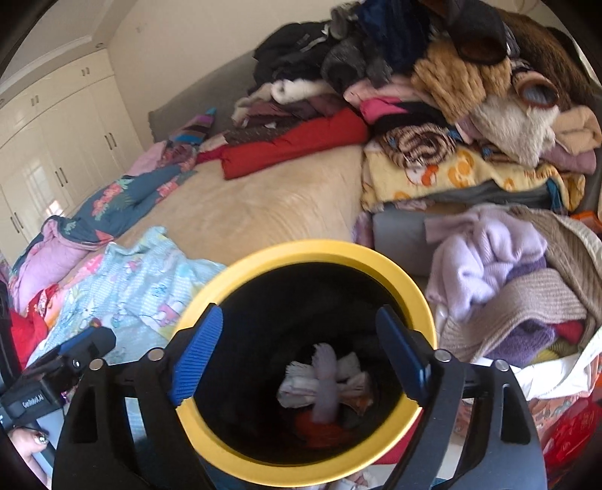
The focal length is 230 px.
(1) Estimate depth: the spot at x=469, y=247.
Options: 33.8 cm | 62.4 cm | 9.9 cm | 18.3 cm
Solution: 33.8 cm
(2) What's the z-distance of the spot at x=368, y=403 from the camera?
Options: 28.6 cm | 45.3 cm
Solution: 28.6 cm
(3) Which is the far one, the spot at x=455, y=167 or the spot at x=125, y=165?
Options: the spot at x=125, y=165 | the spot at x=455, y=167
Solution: the spot at x=125, y=165
